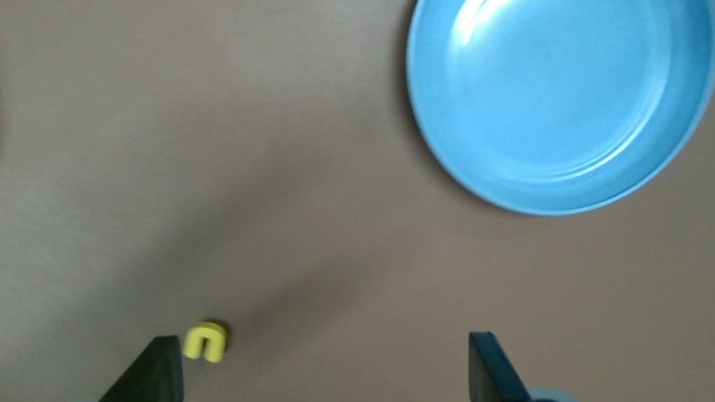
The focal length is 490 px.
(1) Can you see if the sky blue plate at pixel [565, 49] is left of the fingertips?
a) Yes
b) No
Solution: b) No
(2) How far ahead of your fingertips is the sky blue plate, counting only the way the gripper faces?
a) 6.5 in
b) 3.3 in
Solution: a) 6.5 in
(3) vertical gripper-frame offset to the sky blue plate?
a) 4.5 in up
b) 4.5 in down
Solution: a) 4.5 in up
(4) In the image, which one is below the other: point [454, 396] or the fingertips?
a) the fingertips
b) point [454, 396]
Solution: b) point [454, 396]
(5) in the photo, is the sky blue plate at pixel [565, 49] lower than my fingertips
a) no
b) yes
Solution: a) no
